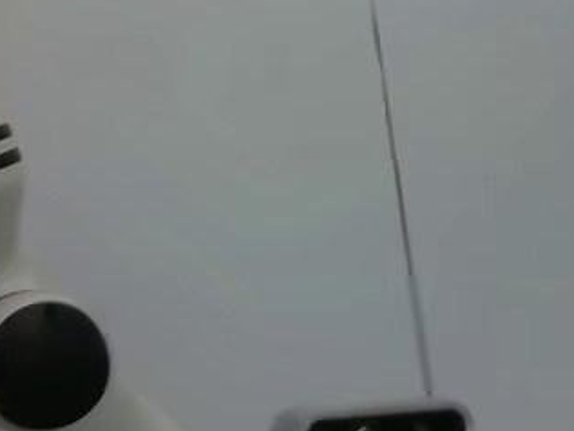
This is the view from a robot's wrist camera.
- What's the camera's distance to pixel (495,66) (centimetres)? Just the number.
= 99.3
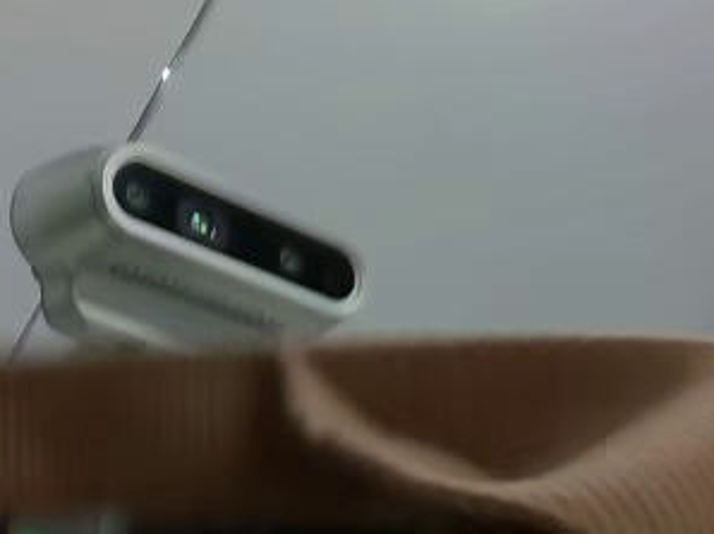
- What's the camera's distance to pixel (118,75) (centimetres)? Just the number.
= 83.2
